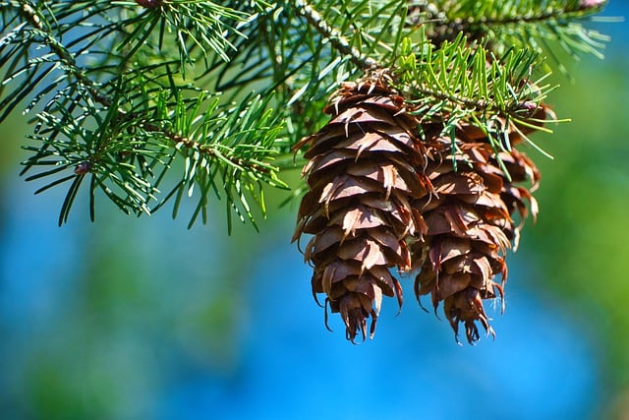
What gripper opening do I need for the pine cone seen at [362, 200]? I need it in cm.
3.5 centimeters
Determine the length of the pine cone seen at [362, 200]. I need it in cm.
7.8 centimeters
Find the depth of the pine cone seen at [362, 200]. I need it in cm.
35.6 centimeters
